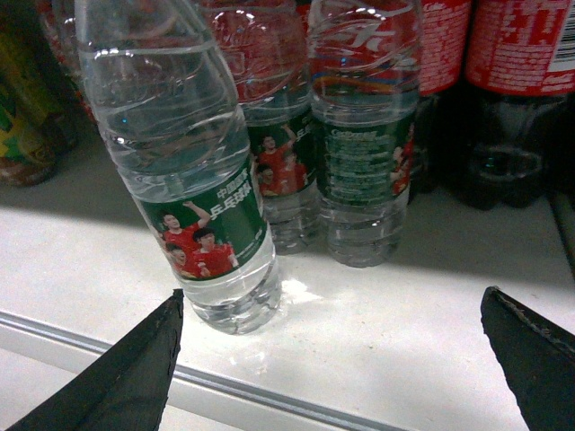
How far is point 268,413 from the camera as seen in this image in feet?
0.679

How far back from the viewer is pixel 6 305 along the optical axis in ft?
0.934

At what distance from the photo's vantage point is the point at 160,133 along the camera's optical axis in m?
0.143

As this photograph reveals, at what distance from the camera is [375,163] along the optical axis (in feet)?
0.676

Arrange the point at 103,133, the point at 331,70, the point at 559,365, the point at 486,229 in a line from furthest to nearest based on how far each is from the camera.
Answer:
1. the point at 486,229
2. the point at 331,70
3. the point at 103,133
4. the point at 559,365

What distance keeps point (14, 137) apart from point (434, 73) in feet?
1.396

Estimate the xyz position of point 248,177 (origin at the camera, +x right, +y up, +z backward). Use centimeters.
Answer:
(-2.3, 2.3, -18.0)

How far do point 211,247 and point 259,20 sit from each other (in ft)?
0.392

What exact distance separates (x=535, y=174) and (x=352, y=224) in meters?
0.151

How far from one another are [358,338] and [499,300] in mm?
147

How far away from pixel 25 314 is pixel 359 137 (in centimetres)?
28.2

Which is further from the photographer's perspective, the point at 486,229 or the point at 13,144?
the point at 13,144

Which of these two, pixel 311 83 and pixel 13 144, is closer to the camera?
pixel 311 83

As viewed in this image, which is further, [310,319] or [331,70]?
[310,319]

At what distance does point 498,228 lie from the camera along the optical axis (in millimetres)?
284

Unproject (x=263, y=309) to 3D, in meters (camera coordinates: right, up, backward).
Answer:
(-0.020, -0.056, -0.233)

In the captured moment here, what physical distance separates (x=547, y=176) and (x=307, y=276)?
20.1 centimetres

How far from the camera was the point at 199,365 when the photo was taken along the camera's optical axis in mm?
228

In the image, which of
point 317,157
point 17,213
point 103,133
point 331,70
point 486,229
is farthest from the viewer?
point 17,213

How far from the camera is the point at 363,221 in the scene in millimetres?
236

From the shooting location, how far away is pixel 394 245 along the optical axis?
0.879 ft

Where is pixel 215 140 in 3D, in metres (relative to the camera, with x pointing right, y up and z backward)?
(-0.034, 0.036, -0.155)

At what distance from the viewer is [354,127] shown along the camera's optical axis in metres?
0.194
